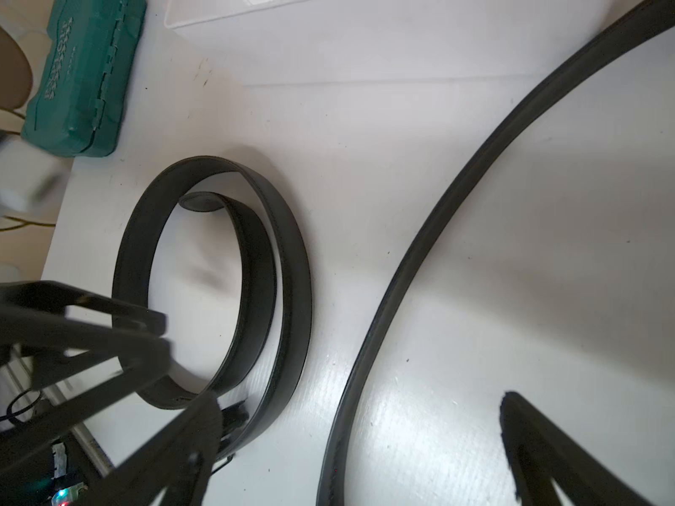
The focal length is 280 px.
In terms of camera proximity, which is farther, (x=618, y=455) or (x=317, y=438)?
(x=317, y=438)

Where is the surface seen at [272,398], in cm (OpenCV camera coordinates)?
(-4.8, 10.2, 21.8)

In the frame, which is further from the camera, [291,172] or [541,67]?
[291,172]

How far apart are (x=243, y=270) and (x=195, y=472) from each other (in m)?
0.160

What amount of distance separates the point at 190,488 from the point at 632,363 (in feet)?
0.654

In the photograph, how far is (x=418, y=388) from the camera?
0.186m

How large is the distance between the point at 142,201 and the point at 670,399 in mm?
440

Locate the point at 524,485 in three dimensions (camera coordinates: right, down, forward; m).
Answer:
(0.054, 0.063, 0.079)

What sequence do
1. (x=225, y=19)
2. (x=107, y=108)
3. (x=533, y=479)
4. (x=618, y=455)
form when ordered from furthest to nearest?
(x=107, y=108) > (x=225, y=19) > (x=618, y=455) > (x=533, y=479)

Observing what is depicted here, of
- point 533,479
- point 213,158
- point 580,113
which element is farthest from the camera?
point 213,158

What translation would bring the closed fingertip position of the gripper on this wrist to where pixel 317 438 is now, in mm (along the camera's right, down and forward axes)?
(-20, 81, 122)

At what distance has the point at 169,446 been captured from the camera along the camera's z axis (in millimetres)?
75

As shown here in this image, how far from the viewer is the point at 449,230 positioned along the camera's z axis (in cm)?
18.7

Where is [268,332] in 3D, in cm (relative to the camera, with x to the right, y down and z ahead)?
(-6.0, 6.5, 25.3)

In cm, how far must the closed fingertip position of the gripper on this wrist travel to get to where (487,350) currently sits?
11.3

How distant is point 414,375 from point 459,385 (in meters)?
0.028

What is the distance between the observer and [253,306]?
24.2 centimetres

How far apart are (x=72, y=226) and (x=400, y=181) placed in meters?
0.518

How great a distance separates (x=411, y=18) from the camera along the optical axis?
156mm

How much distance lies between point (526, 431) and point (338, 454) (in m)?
0.155

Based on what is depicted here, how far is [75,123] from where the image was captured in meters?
0.400

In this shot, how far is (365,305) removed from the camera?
0.210 metres

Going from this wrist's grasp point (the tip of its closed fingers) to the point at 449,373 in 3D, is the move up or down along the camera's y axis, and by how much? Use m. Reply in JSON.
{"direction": "down", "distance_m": 0.022}

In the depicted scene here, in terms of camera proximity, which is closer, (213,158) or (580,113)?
(580,113)

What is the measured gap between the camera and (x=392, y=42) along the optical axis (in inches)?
7.07

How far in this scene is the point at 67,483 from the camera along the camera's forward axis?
1.187 feet

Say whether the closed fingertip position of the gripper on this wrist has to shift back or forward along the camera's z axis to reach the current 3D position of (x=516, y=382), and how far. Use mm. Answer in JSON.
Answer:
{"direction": "forward", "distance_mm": 64}
